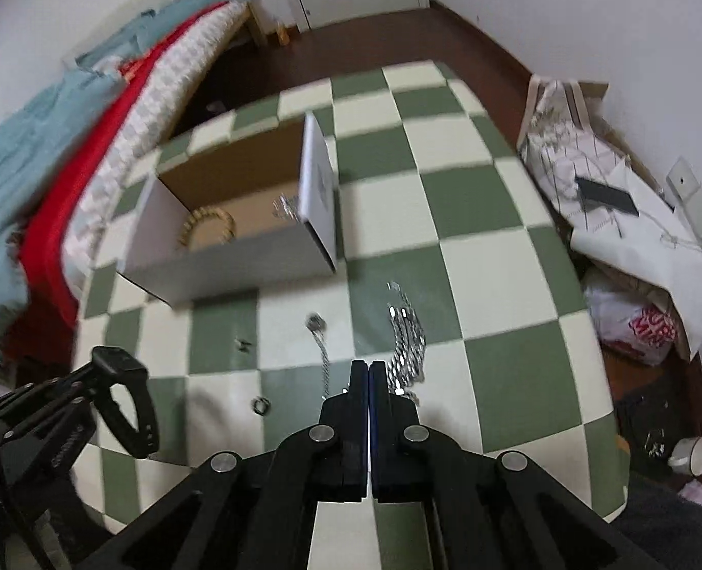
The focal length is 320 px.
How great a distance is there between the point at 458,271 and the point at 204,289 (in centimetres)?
21.5

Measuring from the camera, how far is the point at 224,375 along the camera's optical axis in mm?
236

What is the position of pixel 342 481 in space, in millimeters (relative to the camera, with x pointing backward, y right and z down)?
(-61, -2, 45)

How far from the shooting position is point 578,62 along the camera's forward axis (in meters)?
0.59

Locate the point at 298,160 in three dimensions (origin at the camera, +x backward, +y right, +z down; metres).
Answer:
(-0.286, -0.052, -0.121)

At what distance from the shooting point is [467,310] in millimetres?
215

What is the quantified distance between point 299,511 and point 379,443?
30mm

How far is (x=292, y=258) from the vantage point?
22.8 cm

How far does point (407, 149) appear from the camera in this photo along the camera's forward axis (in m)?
0.29

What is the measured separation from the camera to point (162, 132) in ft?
1.96

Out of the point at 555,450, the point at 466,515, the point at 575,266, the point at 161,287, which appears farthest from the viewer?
the point at 575,266

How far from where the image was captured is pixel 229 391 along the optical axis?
0.23 meters

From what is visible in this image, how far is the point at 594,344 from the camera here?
0.587ft

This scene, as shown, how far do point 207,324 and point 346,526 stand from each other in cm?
20.3

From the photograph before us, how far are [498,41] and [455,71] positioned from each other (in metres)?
0.33

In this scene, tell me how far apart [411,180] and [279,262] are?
0.14m

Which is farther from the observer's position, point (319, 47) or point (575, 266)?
point (319, 47)

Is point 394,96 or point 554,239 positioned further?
point 394,96

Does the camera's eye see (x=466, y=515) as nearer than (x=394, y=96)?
Yes

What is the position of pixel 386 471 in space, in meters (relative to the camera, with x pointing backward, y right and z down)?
(-0.064, 0.008, 0.044)

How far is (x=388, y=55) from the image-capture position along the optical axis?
1.23 metres

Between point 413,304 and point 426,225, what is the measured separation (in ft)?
0.23

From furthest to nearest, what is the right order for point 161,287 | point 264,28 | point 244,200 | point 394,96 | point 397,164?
point 264,28 > point 394,96 > point 244,200 > point 397,164 > point 161,287
